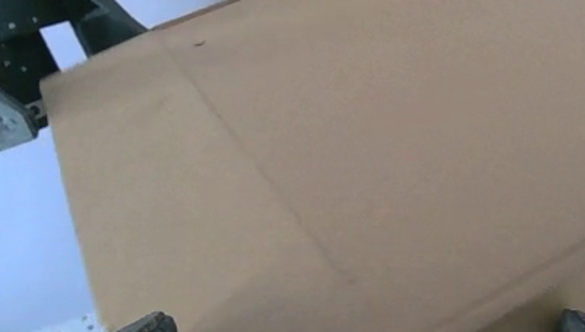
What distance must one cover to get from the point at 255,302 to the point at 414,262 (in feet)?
0.130

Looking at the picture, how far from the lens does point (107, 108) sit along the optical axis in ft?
0.914

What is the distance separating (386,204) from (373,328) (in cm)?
4.2

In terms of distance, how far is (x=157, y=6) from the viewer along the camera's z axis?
2.661 ft

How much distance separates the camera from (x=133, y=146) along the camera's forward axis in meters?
0.242

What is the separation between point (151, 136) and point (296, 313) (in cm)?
12.0

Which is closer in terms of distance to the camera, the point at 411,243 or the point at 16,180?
the point at 411,243

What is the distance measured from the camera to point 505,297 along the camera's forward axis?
13.0 centimetres

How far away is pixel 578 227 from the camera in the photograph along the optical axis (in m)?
0.140

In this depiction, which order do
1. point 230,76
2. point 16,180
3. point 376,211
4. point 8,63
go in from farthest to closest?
1. point 16,180
2. point 8,63
3. point 230,76
4. point 376,211

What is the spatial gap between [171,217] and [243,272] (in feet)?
0.136

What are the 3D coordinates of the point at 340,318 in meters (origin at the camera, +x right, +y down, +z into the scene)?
(0.011, 0.034, 0.140)

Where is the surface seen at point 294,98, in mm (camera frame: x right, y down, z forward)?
(2, -24, 232)

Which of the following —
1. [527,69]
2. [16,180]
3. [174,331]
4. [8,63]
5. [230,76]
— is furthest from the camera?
[16,180]

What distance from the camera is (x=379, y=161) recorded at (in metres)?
0.184

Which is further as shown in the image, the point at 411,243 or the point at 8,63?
the point at 8,63

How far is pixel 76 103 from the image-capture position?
297 millimetres

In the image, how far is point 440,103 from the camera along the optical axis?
7.87 inches

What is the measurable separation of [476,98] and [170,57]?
16.0 cm

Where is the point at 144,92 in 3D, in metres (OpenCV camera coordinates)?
(-0.060, -0.030, 0.280)

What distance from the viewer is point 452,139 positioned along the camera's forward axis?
182mm

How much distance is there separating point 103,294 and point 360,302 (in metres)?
0.074
